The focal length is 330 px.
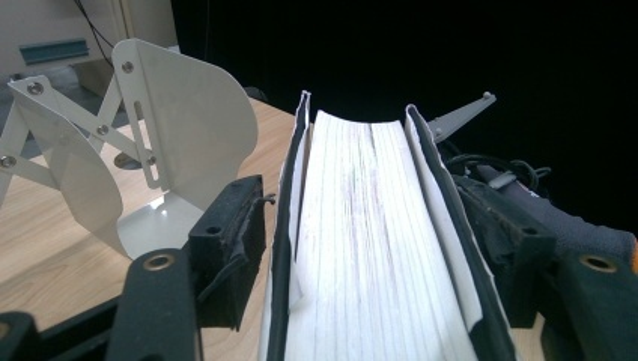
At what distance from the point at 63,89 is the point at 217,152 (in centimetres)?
197.2

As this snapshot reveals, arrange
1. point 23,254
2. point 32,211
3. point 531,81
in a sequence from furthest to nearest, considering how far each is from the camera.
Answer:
point 531,81 > point 32,211 > point 23,254

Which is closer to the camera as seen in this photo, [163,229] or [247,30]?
[163,229]

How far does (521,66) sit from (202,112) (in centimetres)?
73.1

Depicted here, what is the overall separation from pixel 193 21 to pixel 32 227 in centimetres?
123.1

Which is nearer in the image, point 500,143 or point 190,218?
point 190,218

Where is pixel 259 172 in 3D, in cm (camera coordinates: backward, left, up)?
(-43.3, 7.9, 1.1)

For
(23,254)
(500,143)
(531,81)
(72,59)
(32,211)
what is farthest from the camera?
(72,59)

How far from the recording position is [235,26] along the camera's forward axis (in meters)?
1.410

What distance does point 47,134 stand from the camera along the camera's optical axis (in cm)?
23.0

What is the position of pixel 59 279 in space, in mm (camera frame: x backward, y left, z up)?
(-280, 225, -85)

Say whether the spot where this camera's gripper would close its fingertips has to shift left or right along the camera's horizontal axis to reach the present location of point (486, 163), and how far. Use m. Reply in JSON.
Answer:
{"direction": "right", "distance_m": 0.149}

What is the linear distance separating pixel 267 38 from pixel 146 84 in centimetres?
120.2

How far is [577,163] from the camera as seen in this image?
2.347 ft

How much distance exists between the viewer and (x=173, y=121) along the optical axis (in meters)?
0.307

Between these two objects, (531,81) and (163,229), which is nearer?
(163,229)

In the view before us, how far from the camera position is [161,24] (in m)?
1.487

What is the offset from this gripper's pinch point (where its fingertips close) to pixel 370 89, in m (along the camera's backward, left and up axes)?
(-0.969, -0.161, 0.310)

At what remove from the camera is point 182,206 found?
0.364 meters

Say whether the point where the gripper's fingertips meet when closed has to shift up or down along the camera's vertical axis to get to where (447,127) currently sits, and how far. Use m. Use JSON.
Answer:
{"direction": "up", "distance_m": 0.055}

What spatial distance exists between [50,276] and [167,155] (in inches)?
5.73

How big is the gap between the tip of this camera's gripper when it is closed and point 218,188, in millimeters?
233

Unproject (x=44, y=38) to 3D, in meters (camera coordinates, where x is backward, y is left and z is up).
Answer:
(-1.169, 0.991, 0.514)

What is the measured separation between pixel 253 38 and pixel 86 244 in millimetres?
1421

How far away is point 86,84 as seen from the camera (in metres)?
1.743

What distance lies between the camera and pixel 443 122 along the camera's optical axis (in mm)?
294

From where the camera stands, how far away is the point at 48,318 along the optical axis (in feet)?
0.829
